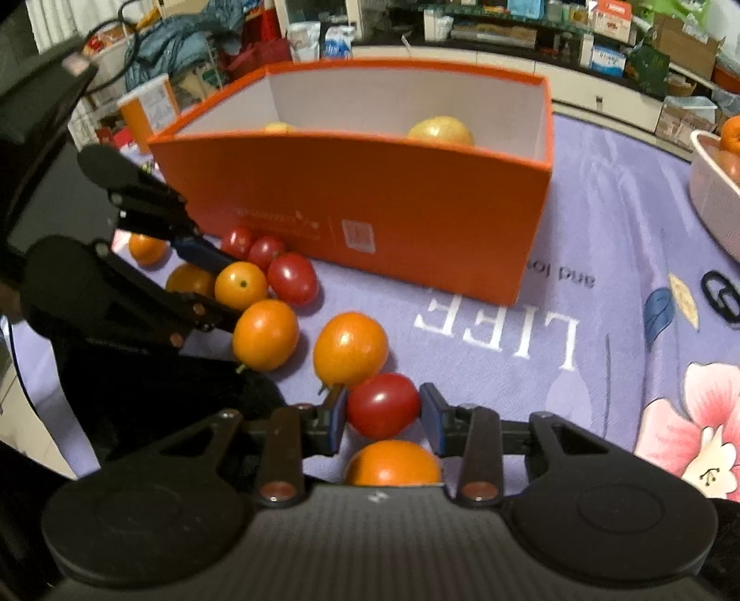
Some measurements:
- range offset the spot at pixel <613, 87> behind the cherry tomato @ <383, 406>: 79.1 centimetres.
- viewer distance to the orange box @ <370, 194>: 17.6 centimetres.
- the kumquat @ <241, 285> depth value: 19.9 centimetres.
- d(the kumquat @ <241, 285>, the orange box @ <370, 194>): 9.5 centimetres.
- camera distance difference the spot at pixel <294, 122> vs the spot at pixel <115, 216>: 20.8 centimetres.
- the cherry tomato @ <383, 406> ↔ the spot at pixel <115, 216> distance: 16.7 centimetres.
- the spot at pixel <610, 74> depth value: 90.5 centimetres.
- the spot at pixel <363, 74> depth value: 27.4 centimetres.
